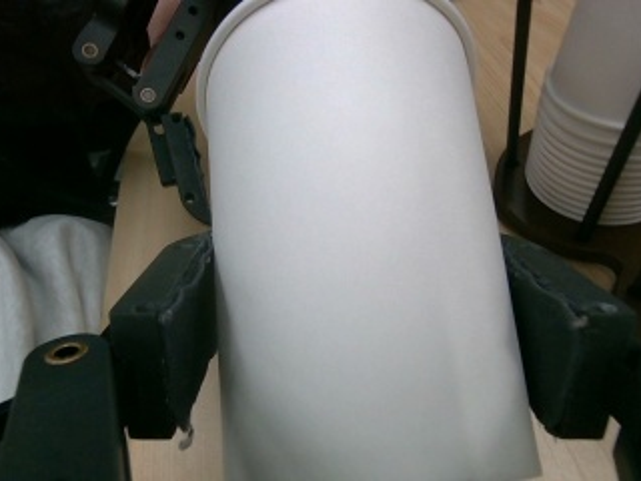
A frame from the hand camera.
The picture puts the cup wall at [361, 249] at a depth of 7.1 cm.
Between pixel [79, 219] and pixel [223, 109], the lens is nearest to pixel [223, 109].
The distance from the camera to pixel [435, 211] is 7.5 cm.
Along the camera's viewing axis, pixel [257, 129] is 8.1 cm out.
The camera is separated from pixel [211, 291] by 8.5 cm.
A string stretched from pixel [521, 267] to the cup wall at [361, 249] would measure 3.4 cm.
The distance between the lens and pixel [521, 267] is 8.2 cm.
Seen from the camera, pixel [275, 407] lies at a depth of 7.0 cm.
